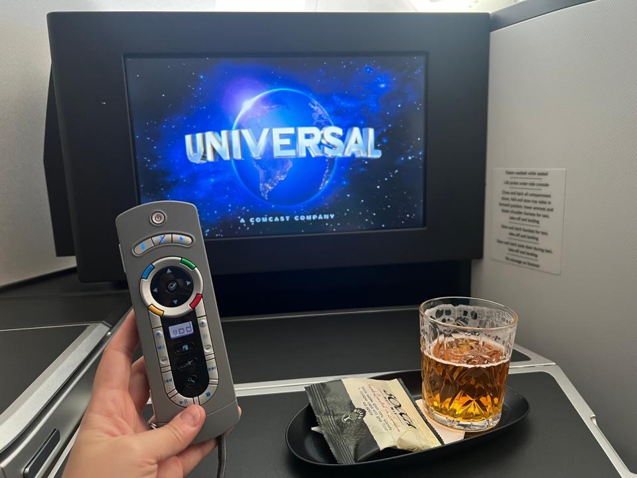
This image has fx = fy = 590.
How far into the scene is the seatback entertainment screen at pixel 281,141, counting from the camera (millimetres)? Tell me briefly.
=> Depth: 689 millimeters.
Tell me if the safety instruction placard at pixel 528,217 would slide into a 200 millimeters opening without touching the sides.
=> yes
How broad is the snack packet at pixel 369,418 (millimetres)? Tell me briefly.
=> Roughly 69 millimeters.
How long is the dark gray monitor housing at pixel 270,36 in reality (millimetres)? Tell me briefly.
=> Roughly 509 millimeters.
